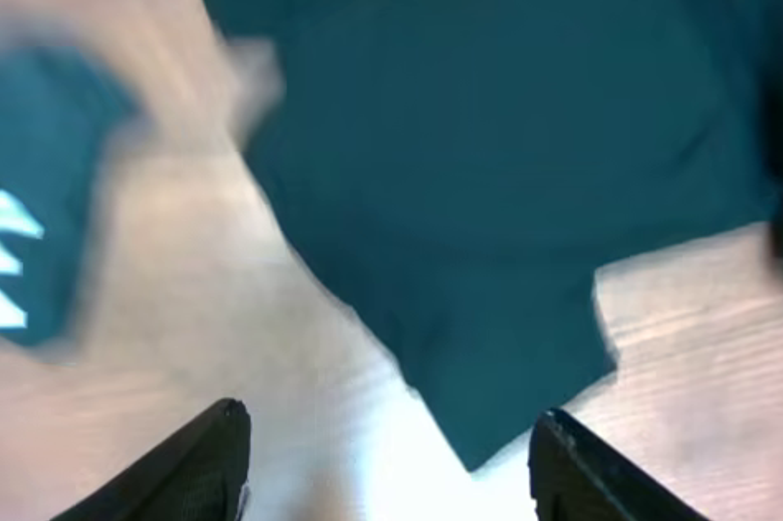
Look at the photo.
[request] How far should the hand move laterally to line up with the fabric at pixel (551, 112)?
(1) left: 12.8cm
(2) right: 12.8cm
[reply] 2
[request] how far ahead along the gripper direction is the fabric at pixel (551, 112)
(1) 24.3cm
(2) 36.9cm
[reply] 2
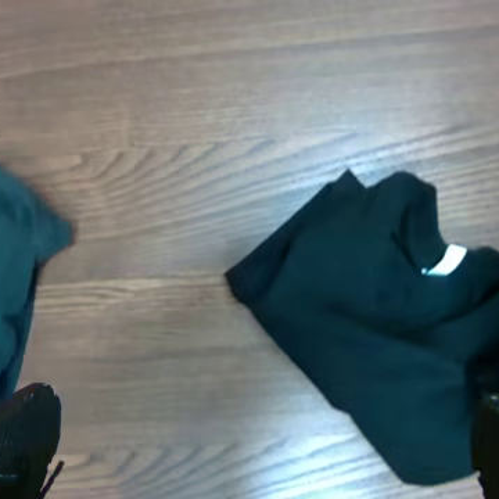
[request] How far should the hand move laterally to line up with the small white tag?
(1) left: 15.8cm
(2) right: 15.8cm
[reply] 2
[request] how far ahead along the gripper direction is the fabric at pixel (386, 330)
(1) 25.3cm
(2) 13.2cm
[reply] 1
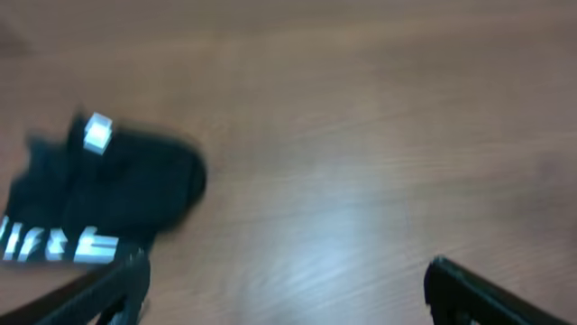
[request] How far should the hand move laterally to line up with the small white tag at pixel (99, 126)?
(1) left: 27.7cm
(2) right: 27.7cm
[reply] 1
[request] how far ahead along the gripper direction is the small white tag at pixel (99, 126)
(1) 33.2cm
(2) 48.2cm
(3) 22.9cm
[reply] 1
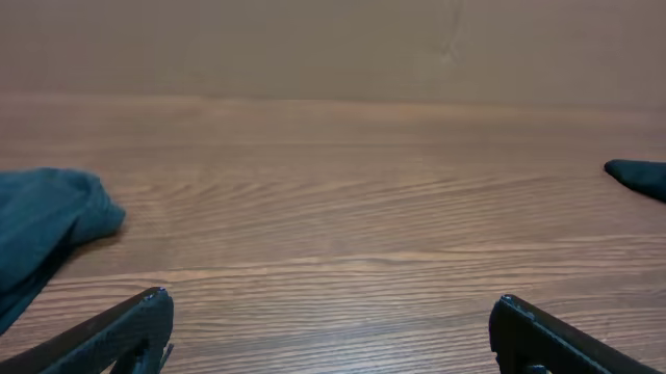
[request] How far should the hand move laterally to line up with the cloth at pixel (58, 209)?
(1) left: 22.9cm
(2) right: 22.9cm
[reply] 1
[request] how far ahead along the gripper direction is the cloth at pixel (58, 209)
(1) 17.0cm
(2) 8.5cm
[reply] 1
